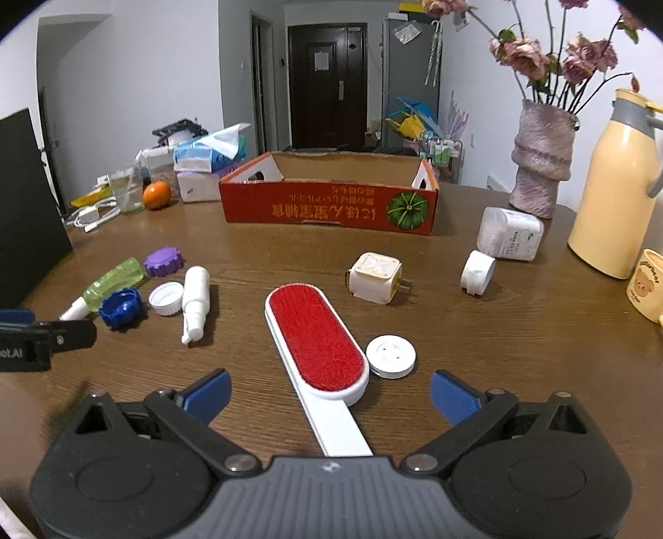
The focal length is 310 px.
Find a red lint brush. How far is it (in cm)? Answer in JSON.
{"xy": [325, 363], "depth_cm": 21.5}
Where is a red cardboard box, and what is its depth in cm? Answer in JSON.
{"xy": [376, 191], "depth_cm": 40.3}
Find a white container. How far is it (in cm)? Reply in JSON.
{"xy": [509, 234], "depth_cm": 35.5}
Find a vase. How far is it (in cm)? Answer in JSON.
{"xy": [542, 154], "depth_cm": 44.7}
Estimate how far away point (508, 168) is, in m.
1.162
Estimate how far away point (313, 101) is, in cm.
402.4
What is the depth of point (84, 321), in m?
0.151
